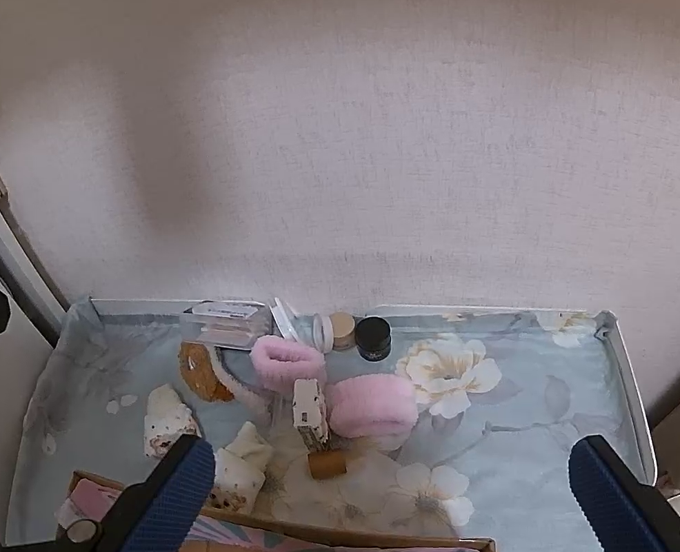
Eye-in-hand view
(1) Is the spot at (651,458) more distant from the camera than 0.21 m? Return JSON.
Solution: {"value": true}
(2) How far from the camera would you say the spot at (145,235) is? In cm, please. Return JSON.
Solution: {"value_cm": 39.1}
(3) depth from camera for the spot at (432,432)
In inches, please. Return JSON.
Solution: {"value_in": 14.0}
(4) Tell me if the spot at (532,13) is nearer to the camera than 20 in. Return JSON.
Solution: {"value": true}
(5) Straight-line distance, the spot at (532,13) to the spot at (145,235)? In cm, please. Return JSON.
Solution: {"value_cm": 37.9}
